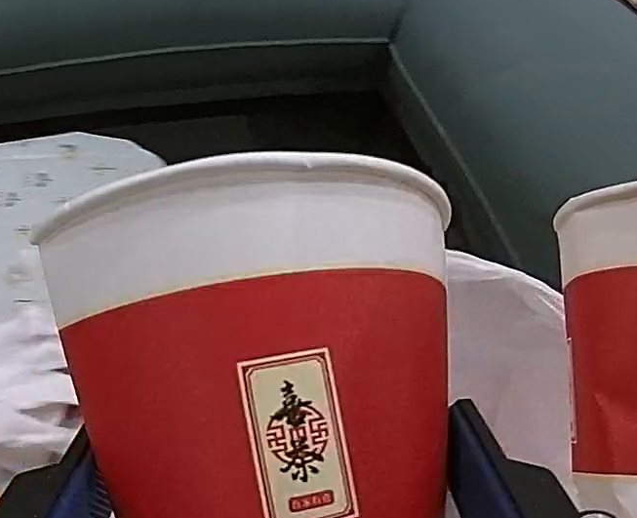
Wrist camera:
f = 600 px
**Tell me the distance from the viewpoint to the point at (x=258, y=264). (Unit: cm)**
8.9

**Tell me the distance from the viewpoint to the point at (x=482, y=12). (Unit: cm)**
81.5

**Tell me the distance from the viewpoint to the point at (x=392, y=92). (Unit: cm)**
92.7

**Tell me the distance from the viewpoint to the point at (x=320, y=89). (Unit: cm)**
96.7

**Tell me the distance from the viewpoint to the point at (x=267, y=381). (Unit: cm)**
8.7

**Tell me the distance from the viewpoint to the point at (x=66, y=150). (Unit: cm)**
44.3

